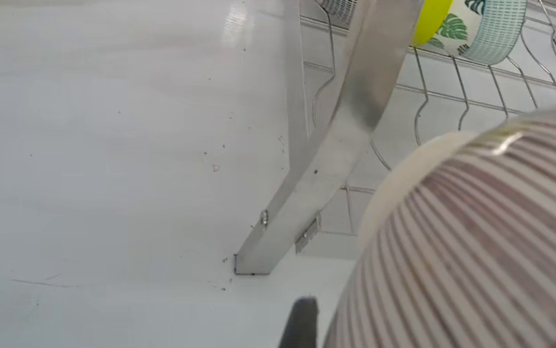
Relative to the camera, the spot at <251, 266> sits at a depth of 26.4cm.
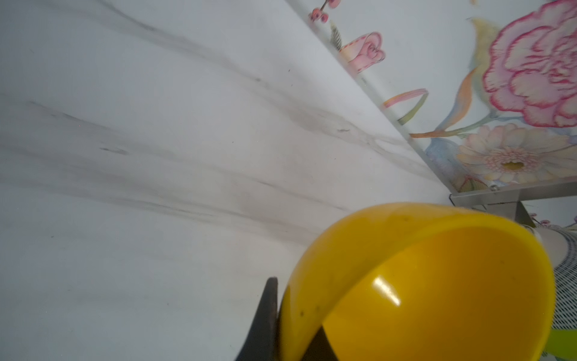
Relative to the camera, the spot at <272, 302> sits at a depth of 7.6cm.
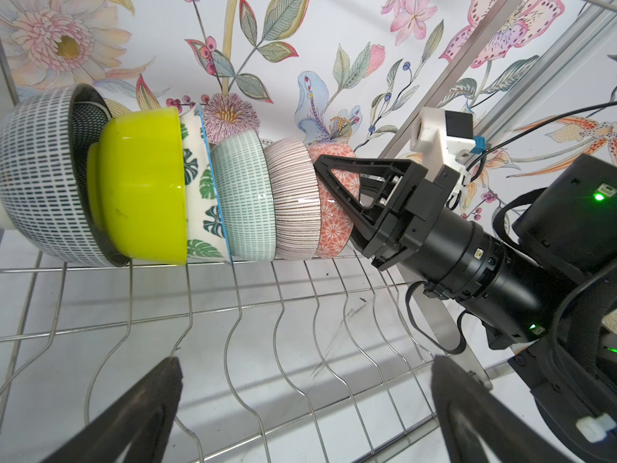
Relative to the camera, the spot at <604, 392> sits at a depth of 13.4cm.
